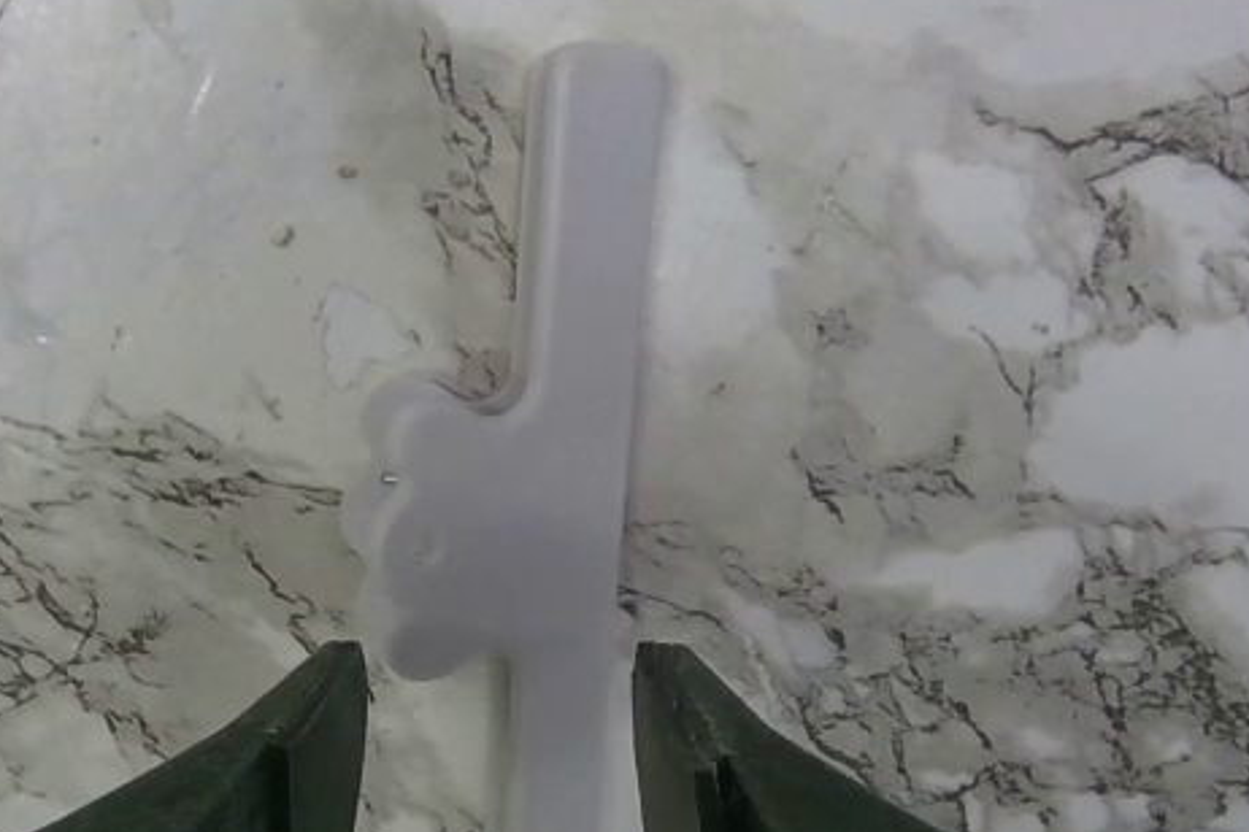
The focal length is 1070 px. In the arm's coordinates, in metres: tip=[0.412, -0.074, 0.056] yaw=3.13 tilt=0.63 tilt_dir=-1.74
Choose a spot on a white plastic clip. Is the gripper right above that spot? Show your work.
White plastic clip: at (485, 517)
Where the gripper would land: (485, 599)
Error right in the image ≈ 0.001 m
Error up in the image ≈ 0.013 m
Image right, in the arm's axes = (cos(yaw), sin(yaw)) = (cos(3.13), sin(3.13)) = (-1.000, 0.012)
Image up, in the arm's axes = (-sin(yaw), cos(yaw)) = (-0.012, -1.000)
Move = error right × image right + error up × image up = 0.001 × (-1.000, 0.012) + 0.013 × (-0.012, -1.000) = (-0.001, -0.013) m
Goal = tip + move = (0.412, -0.074) + (-0.001, -0.013) = (0.411, -0.087) m
Length of the move = √((-0.001)² + (-0.013)²) = 0.013 m
Lined up (within 0.02 m)? 0.013 < 0.02, so yes
